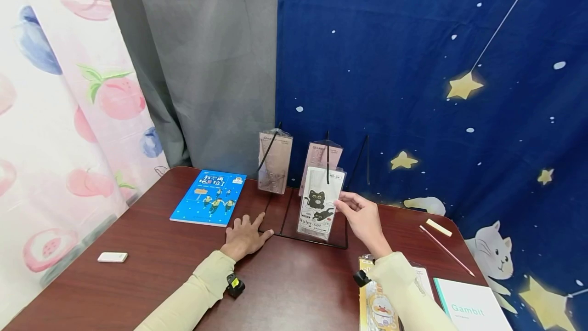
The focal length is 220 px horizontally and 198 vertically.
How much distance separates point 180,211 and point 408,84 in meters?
0.676

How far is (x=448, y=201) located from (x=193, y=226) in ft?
2.543

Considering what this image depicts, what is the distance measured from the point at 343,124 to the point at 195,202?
48.7cm

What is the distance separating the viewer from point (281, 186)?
2.117 ft

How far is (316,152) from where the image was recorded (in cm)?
55.3

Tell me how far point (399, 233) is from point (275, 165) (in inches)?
17.11

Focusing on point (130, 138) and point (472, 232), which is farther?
point (472, 232)

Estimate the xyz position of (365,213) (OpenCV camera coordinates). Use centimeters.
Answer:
(13.3, 11.0, 44.1)

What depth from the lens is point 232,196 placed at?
0.668 metres

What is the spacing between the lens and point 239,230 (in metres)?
0.533

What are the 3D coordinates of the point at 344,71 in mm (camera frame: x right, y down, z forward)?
(99, -231, 481)

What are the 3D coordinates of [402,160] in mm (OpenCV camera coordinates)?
(300, -14, 631)

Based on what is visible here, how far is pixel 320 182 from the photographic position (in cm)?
48.4

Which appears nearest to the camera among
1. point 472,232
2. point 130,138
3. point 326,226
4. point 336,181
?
point 336,181

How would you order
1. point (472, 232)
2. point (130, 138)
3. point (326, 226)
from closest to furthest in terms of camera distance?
point (326, 226)
point (130, 138)
point (472, 232)

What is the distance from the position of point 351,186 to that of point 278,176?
25.0 centimetres

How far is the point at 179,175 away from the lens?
72.2cm

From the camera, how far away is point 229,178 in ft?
2.385

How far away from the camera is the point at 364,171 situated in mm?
663

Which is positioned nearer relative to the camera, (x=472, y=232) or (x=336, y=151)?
(x=336, y=151)

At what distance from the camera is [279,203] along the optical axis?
69.6 cm

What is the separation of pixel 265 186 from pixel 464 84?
0.569 metres

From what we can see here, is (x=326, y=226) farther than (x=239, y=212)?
No
